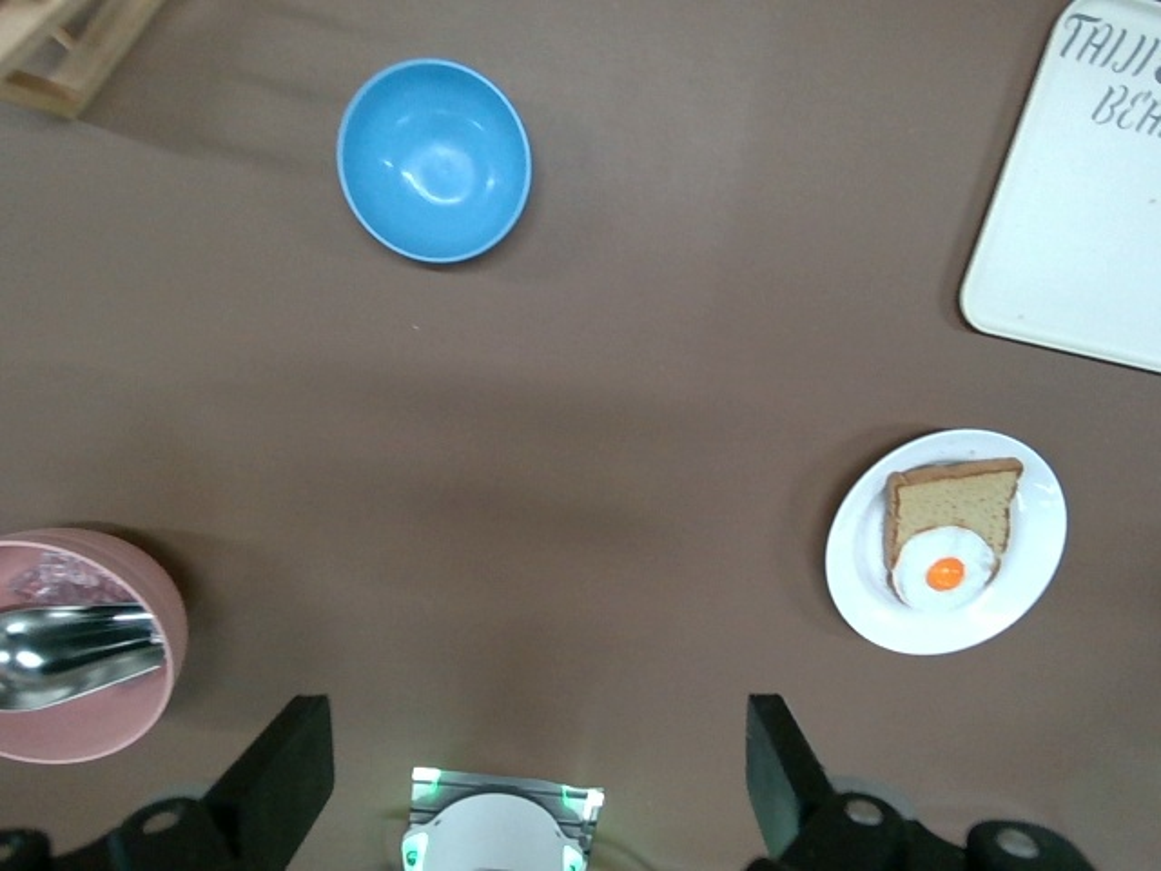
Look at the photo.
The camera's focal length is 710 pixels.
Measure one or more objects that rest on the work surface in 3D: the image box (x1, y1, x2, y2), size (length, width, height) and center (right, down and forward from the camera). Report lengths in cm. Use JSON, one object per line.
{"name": "blue bowl", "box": [337, 58, 532, 263], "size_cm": [13.3, 13.3, 5.0], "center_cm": [-10.6, -20.0, 52.6]}

